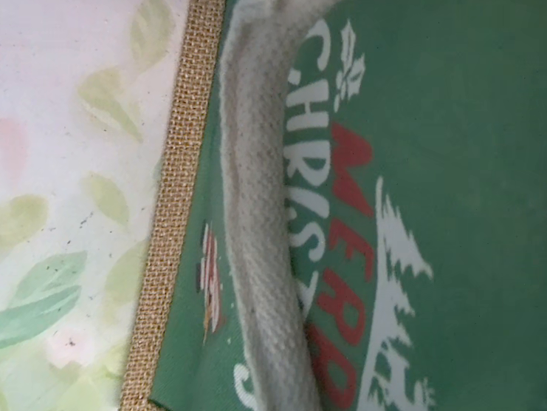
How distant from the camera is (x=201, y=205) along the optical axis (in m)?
0.24

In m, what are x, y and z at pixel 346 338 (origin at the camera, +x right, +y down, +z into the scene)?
(0.016, 0.026, 0.107)

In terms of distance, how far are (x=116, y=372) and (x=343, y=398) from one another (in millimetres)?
187

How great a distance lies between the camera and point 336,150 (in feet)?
0.37

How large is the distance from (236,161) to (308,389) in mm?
55

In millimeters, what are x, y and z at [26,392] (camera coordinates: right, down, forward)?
(-101, 75, 271)

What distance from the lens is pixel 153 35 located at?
0.756ft

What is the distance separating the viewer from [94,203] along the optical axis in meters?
0.25

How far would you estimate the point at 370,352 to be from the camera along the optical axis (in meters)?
0.10

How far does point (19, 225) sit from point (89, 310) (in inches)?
1.75

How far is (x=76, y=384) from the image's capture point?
27.2 cm

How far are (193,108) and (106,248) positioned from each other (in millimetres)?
70

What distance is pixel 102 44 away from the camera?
23.1cm

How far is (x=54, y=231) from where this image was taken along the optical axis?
0.25m

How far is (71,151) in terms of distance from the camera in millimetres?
243

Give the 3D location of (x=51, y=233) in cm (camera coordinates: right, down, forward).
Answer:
(-8.7, 0.9, 25.2)
